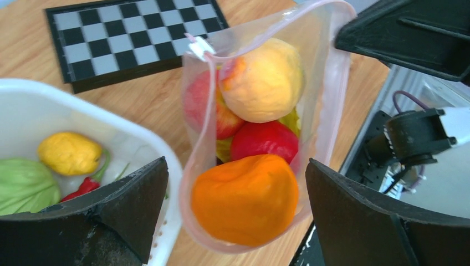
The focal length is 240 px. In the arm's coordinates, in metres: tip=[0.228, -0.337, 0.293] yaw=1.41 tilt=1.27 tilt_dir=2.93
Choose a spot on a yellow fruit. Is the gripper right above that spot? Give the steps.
Yellow fruit: pixel (261, 77)
Where the gripper would land: (211, 205)
Gap right in the picture ≈ 0.019 m
Gap up in the picture ≈ 0.069 m
Picture right, in the arm's axes = (cos(yaw), sin(yaw)) = (cos(1.41), sin(1.41)) = (0.160, 0.987)
Picture up, in the arm's axes = (-sin(yaw), cos(yaw)) = (-0.987, 0.160)
Move = gap right × picture right + gap up × picture up = 0.019 × (0.160, 0.987) + 0.069 × (-0.987, 0.160) = (-0.065, 0.030) m
Target = tip + move = (0.228, -0.337) + (-0.065, 0.030) = (0.163, -0.307) m
Distance to move = √((-0.065)² + 0.030²) = 0.072 m
Lined up (within 0.02 m)? 0.072 ≥ 0.02, so no
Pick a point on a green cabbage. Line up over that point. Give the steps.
Green cabbage: pixel (30, 190)
Where the gripper would land: (211, 205)
Gap right in the picture ≈ -0.229 m
Gap up in the picture ≈ 0.003 m
Picture right, in the arm's axes = (cos(yaw), sin(yaw)) = (cos(1.41), sin(1.41)) = (0.160, 0.987)
Picture up, in the arm's axes = (-sin(yaw), cos(yaw)) = (-0.987, 0.160)
Move = gap right × picture right + gap up × picture up = -0.229 × (0.160, 0.987) + 0.003 × (-0.987, 0.160) = (-0.040, -0.226) m
Target = tip + move = (0.228, -0.337) + (-0.040, -0.226) = (0.188, -0.563) m
Distance to move = √((-0.040)² + (-0.226)²) = 0.230 m
Lined up before moving (within 0.02 m)? 0.230 ≥ 0.02, so no
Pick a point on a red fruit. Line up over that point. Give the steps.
Red fruit: pixel (265, 138)
Where the gripper would land: (211, 205)
Gap right in the picture ≈ 0.040 m
Gap up in the picture ≈ 0.047 m
Picture right, in the arm's axes = (cos(yaw), sin(yaw)) = (cos(1.41), sin(1.41)) = (0.160, 0.987)
Picture up, in the arm's axes = (-sin(yaw), cos(yaw)) = (-0.987, 0.160)
Move = gap right × picture right + gap up × picture up = 0.040 × (0.160, 0.987) + 0.047 × (-0.987, 0.160) = (-0.040, 0.047) m
Target = tip + move = (0.228, -0.337) + (-0.040, 0.047) = (0.188, -0.290) m
Distance to move = √((-0.040)² + 0.047²) = 0.062 m
Lined up before moving (within 0.02 m)? 0.062 ≥ 0.02, so no
